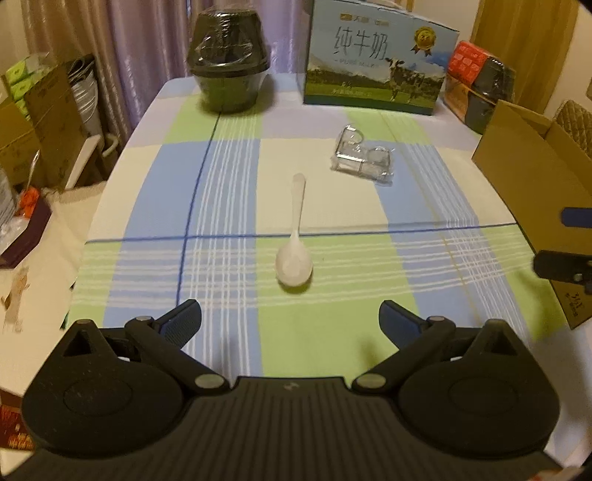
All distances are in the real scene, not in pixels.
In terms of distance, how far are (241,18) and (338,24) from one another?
0.502ft

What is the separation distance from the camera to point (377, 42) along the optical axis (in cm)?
35.5

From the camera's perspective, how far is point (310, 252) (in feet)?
0.850

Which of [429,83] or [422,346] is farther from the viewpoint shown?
[429,83]

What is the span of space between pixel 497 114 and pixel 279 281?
0.408 m

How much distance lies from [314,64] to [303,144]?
0.493ft

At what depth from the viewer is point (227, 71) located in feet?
1.070

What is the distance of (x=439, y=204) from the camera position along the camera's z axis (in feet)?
1.036

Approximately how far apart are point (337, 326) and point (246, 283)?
0.278 feet

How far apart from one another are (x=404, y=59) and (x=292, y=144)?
0.263 meters

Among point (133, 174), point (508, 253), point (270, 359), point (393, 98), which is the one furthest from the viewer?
point (393, 98)

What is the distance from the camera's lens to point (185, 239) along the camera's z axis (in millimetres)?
260

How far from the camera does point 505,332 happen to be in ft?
0.235

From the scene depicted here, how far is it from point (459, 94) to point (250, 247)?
1.777 ft

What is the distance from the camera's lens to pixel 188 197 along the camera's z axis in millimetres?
297

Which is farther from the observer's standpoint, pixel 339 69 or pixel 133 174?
pixel 339 69

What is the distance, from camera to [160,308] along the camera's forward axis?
0.214 meters

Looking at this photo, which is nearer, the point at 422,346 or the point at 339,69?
the point at 422,346

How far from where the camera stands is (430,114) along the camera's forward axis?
47.4 centimetres

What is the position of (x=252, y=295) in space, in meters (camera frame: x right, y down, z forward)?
(-0.034, 0.046, 0.228)

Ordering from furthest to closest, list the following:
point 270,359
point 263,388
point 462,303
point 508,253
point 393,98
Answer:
1. point 393,98
2. point 508,253
3. point 462,303
4. point 270,359
5. point 263,388

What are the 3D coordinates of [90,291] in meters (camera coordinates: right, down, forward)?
(-0.195, 0.049, 0.212)

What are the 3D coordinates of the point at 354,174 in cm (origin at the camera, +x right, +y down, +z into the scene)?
(7.6, -8.1, 33.7)
